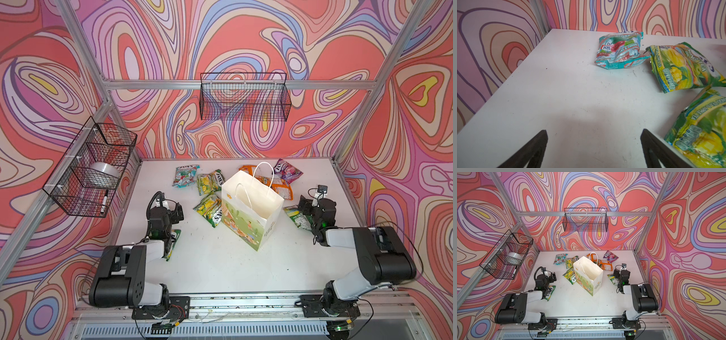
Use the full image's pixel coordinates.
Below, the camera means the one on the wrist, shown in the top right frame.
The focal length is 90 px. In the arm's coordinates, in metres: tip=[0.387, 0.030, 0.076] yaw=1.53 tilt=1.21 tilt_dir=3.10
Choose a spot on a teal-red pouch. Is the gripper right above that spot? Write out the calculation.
Teal-red pouch: at (618, 50)
Spot straight below the gripper: (591, 150)
Offset right in the image: about 0.067 m
Offset up in the image: about 0.184 m
Image right, in the arm's axes = (cos(yaw), sin(yaw)) = (cos(1.53), sin(1.53)) = (0.041, 0.999)
Image up, in the arm's axes = (-sin(yaw), cos(yaw)) = (-0.999, 0.041)
Move = offset right * image right + offset up * image up = 0.067 * (0.041, 0.999) + 0.184 * (-0.999, 0.041) = (-0.181, 0.074) m
Goal = tip + move = (0.387, 0.030) + (-0.181, 0.074) = (0.206, 0.104) m
Distance to move = sqrt((-0.181)^2 + 0.074^2) = 0.196 m
Lined up (within 0.02 m)? 0.196 >= 0.02, so no
